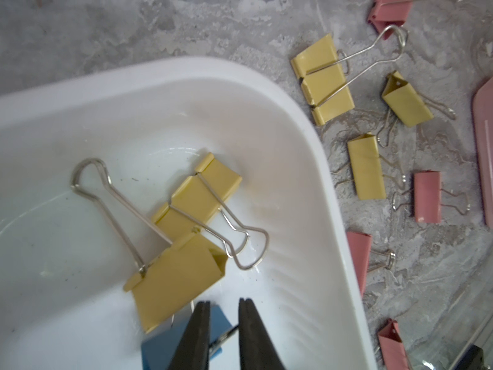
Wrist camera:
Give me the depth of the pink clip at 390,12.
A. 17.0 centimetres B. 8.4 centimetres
A. 17.0 centimetres
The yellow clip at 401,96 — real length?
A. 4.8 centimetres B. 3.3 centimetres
A. 4.8 centimetres
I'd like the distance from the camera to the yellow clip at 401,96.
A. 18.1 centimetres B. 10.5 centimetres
A. 18.1 centimetres
